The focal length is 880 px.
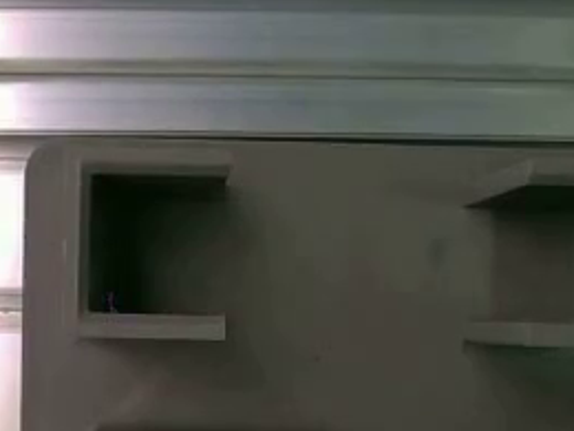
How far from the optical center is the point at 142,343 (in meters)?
0.210

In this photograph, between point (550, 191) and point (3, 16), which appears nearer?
point (550, 191)

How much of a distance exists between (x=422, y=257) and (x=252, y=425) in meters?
0.059

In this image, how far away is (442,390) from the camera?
0.220 m

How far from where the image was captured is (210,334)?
175mm

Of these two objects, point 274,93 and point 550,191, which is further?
point 274,93

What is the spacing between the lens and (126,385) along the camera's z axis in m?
0.209

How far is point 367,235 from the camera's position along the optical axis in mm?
221

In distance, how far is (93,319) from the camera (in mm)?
172

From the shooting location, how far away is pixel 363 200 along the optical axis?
222mm

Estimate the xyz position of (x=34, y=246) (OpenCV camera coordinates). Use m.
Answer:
(-0.062, 0.007, 0.211)

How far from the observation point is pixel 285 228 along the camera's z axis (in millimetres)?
219

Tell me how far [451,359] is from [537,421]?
0.088 ft

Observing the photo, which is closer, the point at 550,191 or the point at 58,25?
the point at 550,191

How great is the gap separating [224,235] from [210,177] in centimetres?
3.2

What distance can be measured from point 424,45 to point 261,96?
1.72 inches

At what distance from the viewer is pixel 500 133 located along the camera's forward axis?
235 mm

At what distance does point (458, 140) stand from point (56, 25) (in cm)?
10.6

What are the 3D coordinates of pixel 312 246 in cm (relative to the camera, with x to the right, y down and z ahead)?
(0.6, 0.8, 21.9)

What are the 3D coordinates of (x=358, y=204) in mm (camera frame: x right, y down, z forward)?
(17, -2, 222)

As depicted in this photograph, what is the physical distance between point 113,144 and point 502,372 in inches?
4.42
